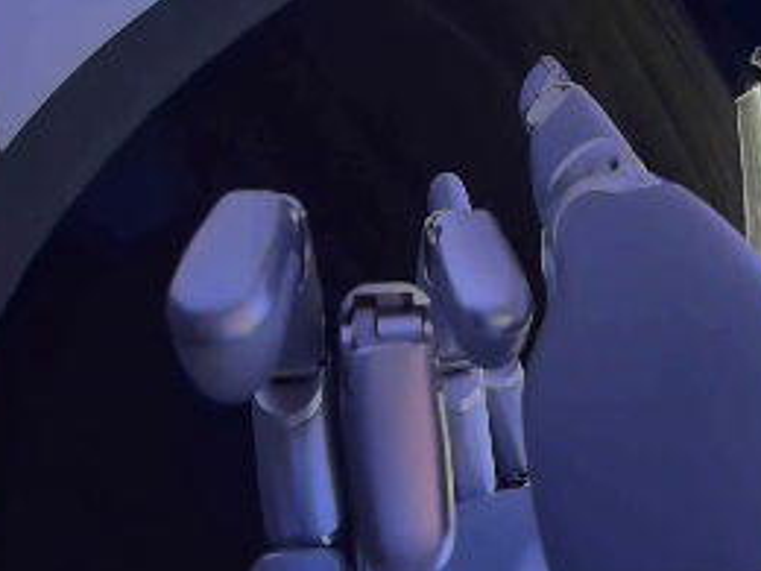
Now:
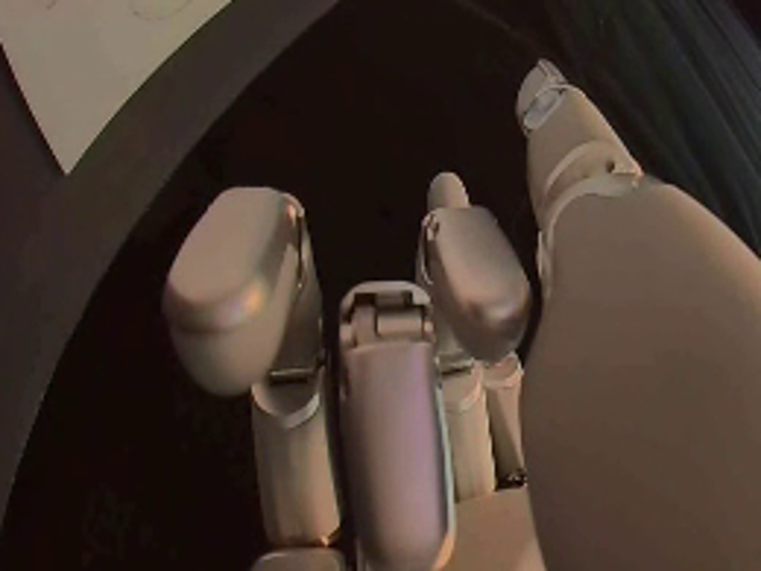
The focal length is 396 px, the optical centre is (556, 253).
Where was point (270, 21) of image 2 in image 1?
[220, 11]
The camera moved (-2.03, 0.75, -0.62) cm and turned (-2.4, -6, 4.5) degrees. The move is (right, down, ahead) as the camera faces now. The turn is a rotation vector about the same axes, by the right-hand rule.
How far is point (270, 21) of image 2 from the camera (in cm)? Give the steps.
Match in image 1: (220, 11)
Lens distortion: too large to triangulate
Depth by eye ≈ 24.4 cm
